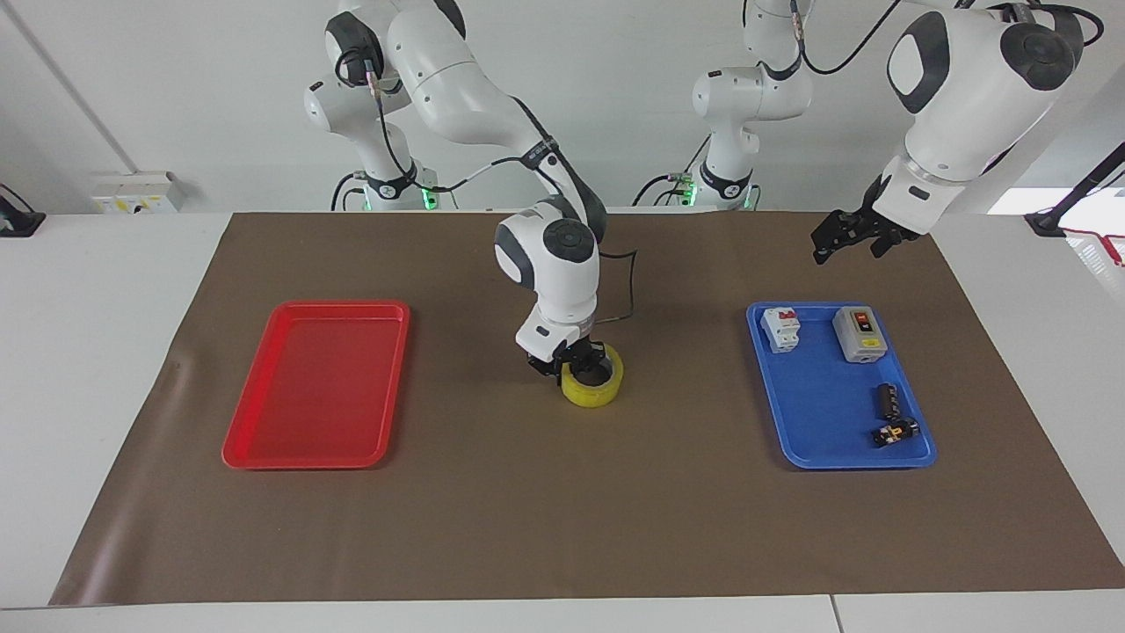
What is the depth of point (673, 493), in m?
0.874
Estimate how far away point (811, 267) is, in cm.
116.1
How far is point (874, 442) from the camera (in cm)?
92.3
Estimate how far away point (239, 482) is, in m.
0.865
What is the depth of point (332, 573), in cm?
79.4
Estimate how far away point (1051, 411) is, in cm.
97.9
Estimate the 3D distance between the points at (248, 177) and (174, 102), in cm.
30.2
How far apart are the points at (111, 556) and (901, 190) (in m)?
1.170
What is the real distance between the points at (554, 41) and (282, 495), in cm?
134.8
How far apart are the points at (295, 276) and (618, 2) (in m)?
1.108
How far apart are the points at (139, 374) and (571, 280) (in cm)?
83.9
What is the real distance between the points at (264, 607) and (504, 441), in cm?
41.0
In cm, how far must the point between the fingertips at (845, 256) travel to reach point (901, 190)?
20.9
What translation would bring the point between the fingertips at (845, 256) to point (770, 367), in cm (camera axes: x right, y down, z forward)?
-3.5, 18.2, 19.6
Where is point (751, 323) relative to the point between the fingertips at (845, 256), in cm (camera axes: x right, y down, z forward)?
-4.9, 10.1, 25.3
